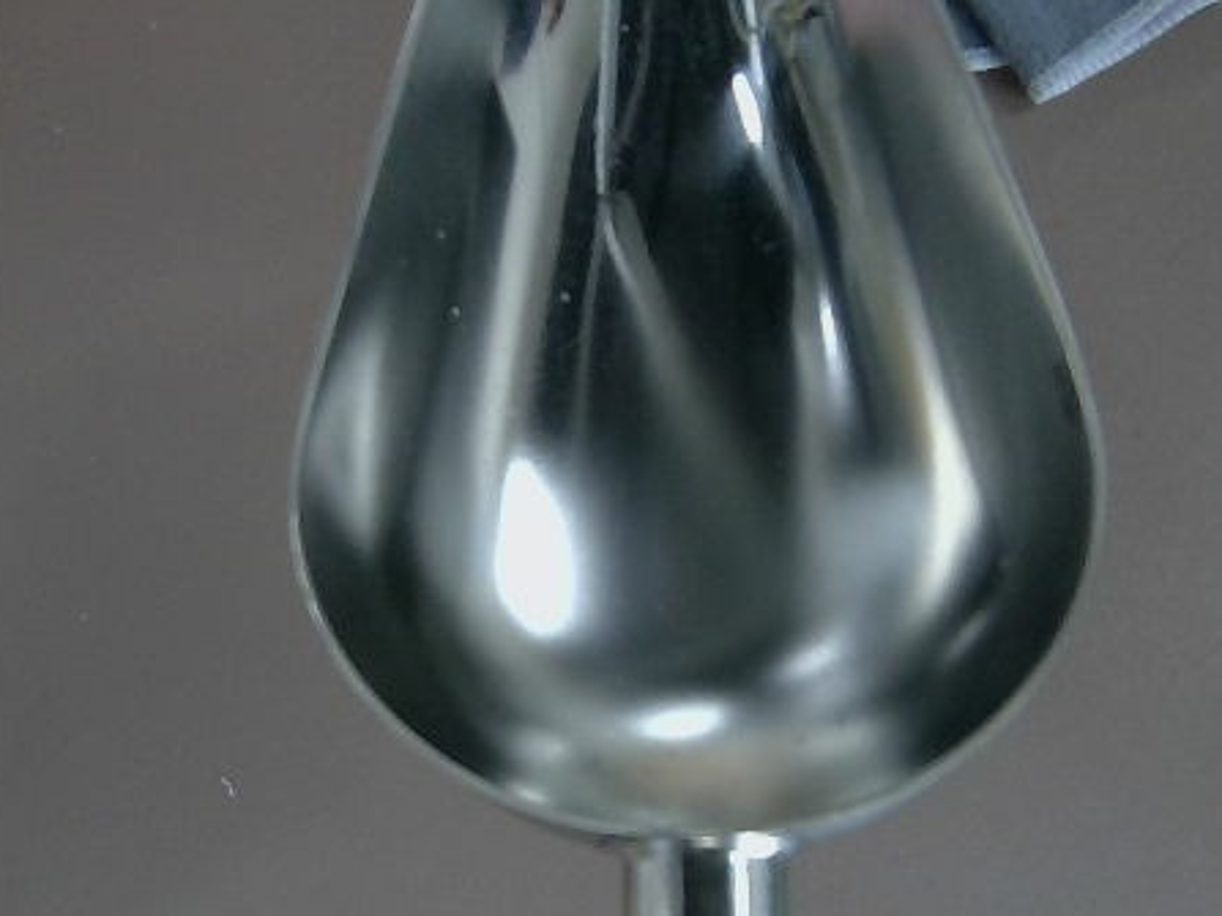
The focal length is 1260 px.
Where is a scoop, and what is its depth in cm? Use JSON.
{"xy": [698, 447], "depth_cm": 12.9}
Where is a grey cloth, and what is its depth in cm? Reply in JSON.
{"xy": [1045, 15], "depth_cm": 36.5}
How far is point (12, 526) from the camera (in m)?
0.337
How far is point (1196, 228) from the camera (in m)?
0.364
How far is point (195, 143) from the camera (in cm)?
35.4
